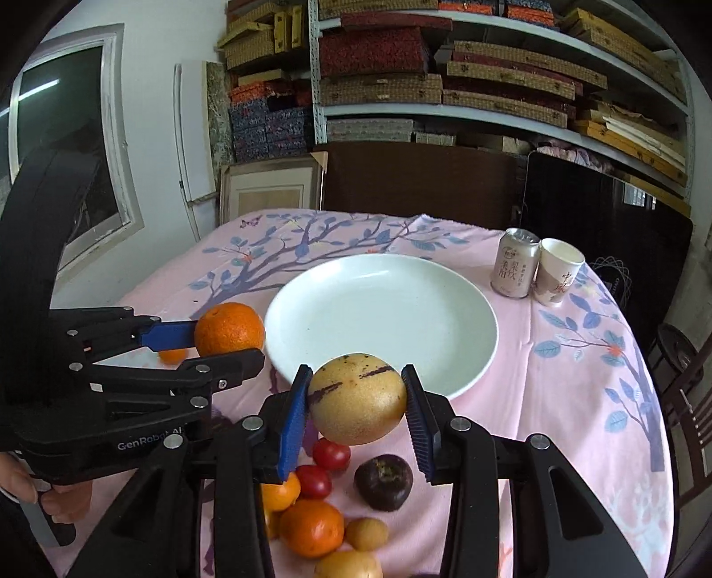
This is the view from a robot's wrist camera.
Q: camera to the spot at (432, 126) distance pls
(in cm) Digits only.
A: 103.1
Q: Locate the purple-streaked yellow melon and estimate the distance from the camera (cm).
A: (356, 400), 9.6 centimetres
Q: Please determine how far apart the spot at (425, 488) and the spot at (485, 158) are. (in cm) Digits only.
A: 111.2
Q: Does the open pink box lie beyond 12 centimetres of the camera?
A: Not in this picture
